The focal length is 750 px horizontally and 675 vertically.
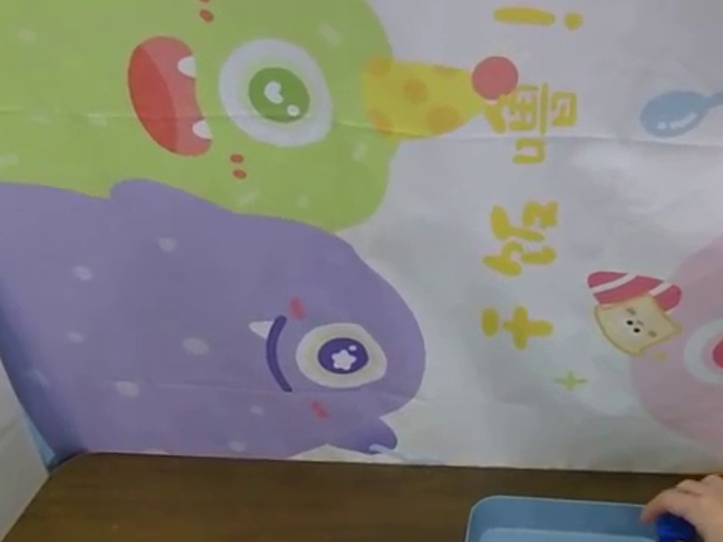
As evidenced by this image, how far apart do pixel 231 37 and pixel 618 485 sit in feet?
1.84

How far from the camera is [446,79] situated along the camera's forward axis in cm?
49.5

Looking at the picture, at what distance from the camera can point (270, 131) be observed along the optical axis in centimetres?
55.9

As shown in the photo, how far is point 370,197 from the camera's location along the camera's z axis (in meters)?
0.56

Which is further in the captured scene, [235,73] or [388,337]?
[388,337]

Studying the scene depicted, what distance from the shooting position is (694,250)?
0.53 metres

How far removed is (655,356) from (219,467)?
458 mm

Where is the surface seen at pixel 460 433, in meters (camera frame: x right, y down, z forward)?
(0.094, 0.174, 0.706)

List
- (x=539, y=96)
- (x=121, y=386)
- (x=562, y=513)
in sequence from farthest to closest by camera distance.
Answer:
(x=121, y=386), (x=562, y=513), (x=539, y=96)

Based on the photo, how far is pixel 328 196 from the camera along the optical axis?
0.58m

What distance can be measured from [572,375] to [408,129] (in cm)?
27.2

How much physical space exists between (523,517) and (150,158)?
1.466 ft

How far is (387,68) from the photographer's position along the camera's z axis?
498 millimetres

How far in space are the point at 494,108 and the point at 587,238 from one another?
0.13 metres

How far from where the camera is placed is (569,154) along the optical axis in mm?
517

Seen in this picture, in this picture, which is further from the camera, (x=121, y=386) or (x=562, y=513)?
(x=121, y=386)

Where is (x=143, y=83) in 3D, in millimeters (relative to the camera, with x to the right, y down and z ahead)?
(-143, -138, 553)

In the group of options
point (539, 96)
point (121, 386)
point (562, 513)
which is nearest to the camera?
point (539, 96)

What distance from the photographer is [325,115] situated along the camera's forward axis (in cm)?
54.2

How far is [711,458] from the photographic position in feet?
2.22

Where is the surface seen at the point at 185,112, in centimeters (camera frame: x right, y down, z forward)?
(-11.9, -12.0, 56.2)

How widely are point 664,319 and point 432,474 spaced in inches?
12.68
